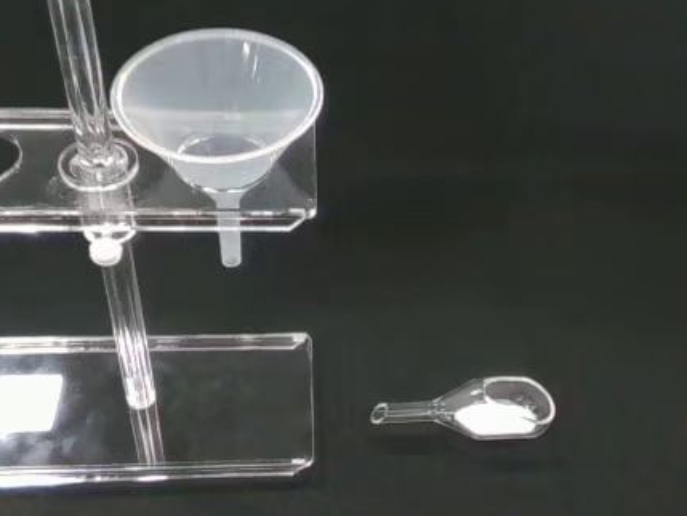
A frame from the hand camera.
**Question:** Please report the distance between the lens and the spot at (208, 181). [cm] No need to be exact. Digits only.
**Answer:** 42

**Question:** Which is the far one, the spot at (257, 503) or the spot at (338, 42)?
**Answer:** spot at (338, 42)

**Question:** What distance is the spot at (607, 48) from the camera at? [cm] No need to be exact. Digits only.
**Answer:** 87

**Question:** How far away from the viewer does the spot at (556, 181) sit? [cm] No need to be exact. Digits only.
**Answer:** 73

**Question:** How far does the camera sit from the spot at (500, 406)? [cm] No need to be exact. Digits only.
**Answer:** 57

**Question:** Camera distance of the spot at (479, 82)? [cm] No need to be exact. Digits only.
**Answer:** 82

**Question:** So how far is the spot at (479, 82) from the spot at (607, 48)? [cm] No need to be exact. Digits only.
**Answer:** 14

